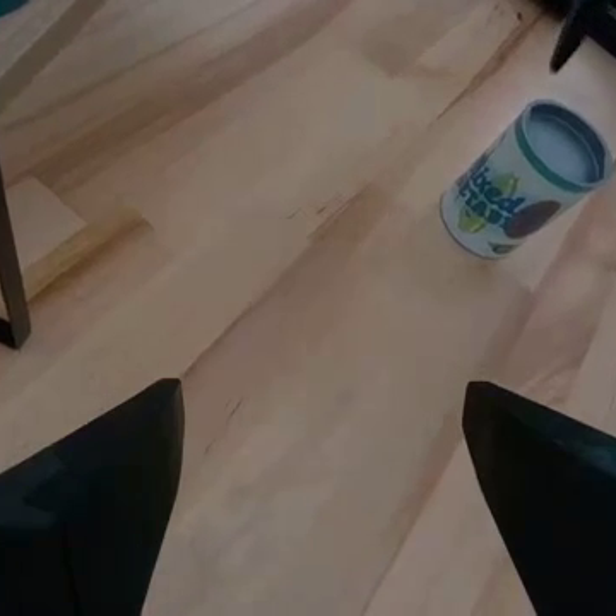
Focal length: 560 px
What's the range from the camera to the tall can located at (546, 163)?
31.1 cm
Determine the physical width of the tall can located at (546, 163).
5.6 cm
